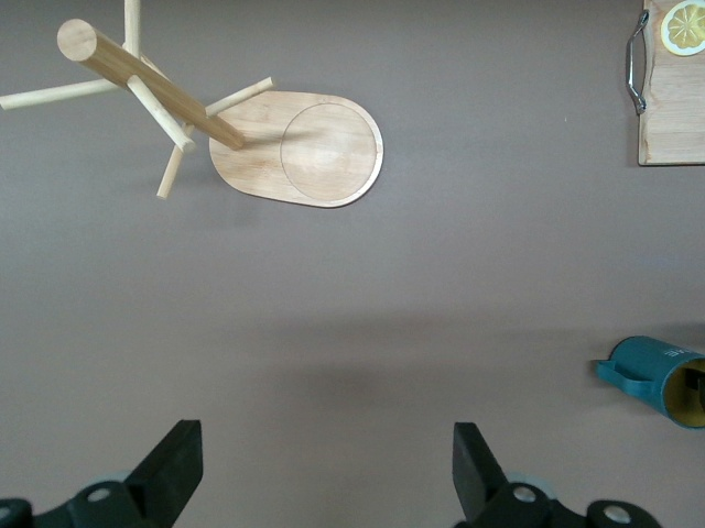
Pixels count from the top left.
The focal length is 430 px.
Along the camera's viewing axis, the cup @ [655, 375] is 17.9 inches out.
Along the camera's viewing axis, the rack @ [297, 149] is 21.0 inches out.
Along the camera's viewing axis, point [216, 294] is 22.1 inches out.
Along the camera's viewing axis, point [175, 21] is 20.9 inches out.
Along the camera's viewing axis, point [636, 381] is 18.6 inches out.
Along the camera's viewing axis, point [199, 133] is 21.4 inches out.
